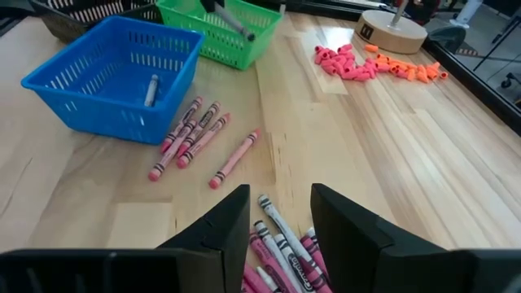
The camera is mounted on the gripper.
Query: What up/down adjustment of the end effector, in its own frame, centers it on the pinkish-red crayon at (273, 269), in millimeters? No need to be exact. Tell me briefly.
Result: Move 91 mm down.
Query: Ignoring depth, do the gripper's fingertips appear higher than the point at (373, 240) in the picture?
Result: Yes.
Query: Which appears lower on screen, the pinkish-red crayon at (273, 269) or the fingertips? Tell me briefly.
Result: In the image, the pinkish-red crayon at (273, 269) appears lower than the fingertips.
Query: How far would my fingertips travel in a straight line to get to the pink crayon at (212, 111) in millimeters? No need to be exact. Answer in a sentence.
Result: The pink crayon at (212, 111) is located 209 mm from the end effector's fingertips.
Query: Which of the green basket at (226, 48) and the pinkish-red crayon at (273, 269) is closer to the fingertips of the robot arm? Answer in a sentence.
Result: From the fingertips, the nearer of the green basket and the pinkish-red crayon at (273, 269) is the pinkish-red crayon.
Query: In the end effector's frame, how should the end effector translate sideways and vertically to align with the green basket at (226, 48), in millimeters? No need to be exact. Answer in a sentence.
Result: It's 56 mm left and 57 mm up in the gripper's frame.
